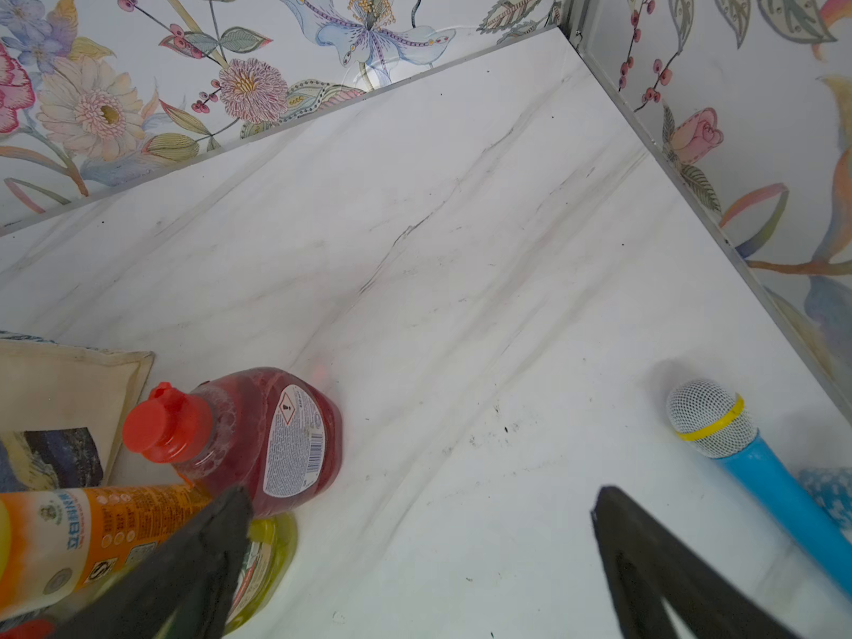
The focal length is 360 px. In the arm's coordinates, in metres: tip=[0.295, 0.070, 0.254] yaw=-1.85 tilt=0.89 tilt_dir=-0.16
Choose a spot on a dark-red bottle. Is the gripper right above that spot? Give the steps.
Dark-red bottle: pixel (252, 431)
Spot straight below the gripper: (461, 486)
Offset right in the picture ≈ -0.110 m
Offset up in the picture ≈ 0.028 m
Picture right, in the arm's axes = (cos(yaw), sin(yaw)) = (cos(-1.85), sin(-1.85)) = (-0.276, -0.961)
Picture up, in the arm's axes = (-sin(yaw), cos(yaw)) = (0.961, -0.276)
Move = offset right · picture right + offset up · picture up = -0.110 · (-0.276, -0.961) + 0.028 · (0.961, -0.276) = (0.057, 0.098) m
Target = tip + move = (0.295, 0.070) + (0.057, 0.098) = (0.352, 0.168) m
Length of the move = √(0.057² + 0.098²) = 0.113 m
Lined up (within 0.02 m)? 0.113 ≥ 0.02, so no
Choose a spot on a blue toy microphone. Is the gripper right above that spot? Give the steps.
Blue toy microphone: pixel (710, 418)
Spot straight below the gripper: (461, 486)
Offset right in the picture ≈ 0.190 m
Offset up in the picture ≈ 0.046 m
Picture right, in the arm's axes = (cos(yaw), sin(yaw)) = (cos(-1.85), sin(-1.85)) = (-0.276, -0.961)
Picture up, in the arm's axes = (-sin(yaw), cos(yaw)) = (0.961, -0.276)
Move = offset right · picture right + offset up · picture up = 0.190 · (-0.276, -0.961) + 0.046 · (0.961, -0.276) = (-0.008, -0.195) m
Target = tip + move = (0.295, 0.070) + (-0.008, -0.195) = (0.287, -0.125) m
Length of the move = √((-0.008)² + (-0.195)²) = 0.195 m
Lined up (within 0.02 m)? 0.195 ≥ 0.02, so no
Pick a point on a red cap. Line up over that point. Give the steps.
Red cap: pixel (167, 427)
Spot straight below the gripper: (461, 486)
Offset right in the picture ≈ -0.117 m
Offset up in the picture ≈ 0.025 m
Picture right, in the arm's axes = (cos(yaw), sin(yaw)) = (cos(-1.85), sin(-1.85)) = (-0.276, -0.961)
Picture up, in the arm's axes = (-sin(yaw), cos(yaw)) = (0.961, -0.276)
Move = offset right · picture right + offset up · picture up = -0.117 · (-0.276, -0.961) + 0.025 · (0.961, -0.276) = (0.056, 0.106) m
Target = tip + move = (0.295, 0.070) + (0.056, 0.106) = (0.351, 0.176) m
Length of the move = √(0.056² + 0.106²) = 0.120 m
Lined up before the move (within 0.02 m)? 0.120 ≥ 0.02, so no
